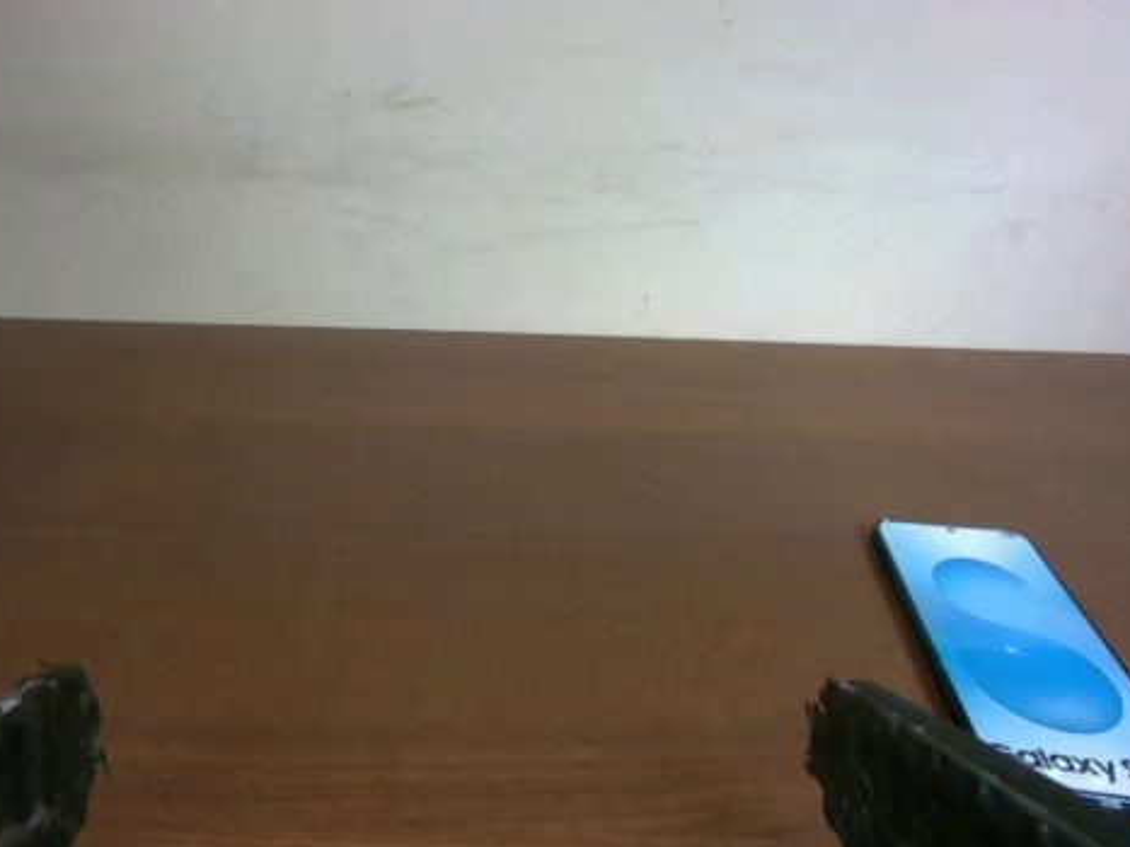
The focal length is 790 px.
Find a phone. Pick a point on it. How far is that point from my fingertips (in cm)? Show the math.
Where the fingertips would meet: pixel (460, 715), depth ≈ 9.5 cm
Phone: pixel (1039, 688), depth ≈ 31.5 cm
Forward = object depth - fingertip depth = 31.5 - 9.5 = 22.0 cm
Right of the fingertips ≈ 23.2 cm
Down from the fingertips ≈ 6.8 cm
Distance = sqrt(forward^2 + right^2 + down^2) = sqrt(22.0^2 + 23.2^2 + 6.8^2) = 32.7 cm
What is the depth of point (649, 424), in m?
0.509
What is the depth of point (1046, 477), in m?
0.466
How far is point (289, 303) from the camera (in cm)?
62.1
